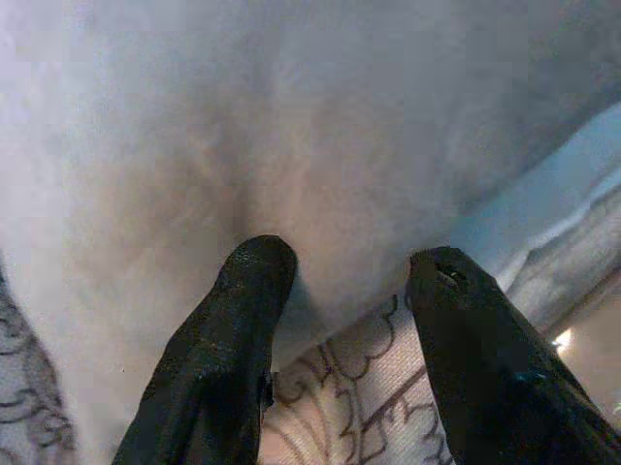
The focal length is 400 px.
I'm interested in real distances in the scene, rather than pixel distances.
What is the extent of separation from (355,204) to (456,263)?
2.5cm

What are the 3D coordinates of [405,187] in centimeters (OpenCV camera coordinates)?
(2.0, -1.1, 8.9)

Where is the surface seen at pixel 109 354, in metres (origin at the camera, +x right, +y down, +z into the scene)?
(-0.055, 0.032, 0.106)

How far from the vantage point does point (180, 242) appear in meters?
0.094

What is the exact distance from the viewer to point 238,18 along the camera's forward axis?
7.9 cm

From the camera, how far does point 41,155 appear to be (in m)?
0.089

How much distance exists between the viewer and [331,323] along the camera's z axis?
109 millimetres

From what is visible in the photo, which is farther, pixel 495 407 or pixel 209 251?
pixel 209 251

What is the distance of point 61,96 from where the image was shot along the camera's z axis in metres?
0.084

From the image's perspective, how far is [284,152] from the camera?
8.8cm

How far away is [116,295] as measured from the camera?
0.322 ft

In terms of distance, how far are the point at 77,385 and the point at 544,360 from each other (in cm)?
11.9

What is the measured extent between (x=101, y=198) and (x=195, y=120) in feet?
0.091

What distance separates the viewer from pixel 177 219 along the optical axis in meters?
0.093

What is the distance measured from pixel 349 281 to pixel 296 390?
0.044m

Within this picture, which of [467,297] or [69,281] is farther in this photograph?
[69,281]

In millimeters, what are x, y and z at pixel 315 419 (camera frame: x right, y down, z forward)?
(0, 57, 124)

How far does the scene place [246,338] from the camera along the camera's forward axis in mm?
68

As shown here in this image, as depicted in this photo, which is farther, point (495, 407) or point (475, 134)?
point (475, 134)

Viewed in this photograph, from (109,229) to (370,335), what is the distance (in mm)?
71

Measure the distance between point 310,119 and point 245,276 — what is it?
0.035m
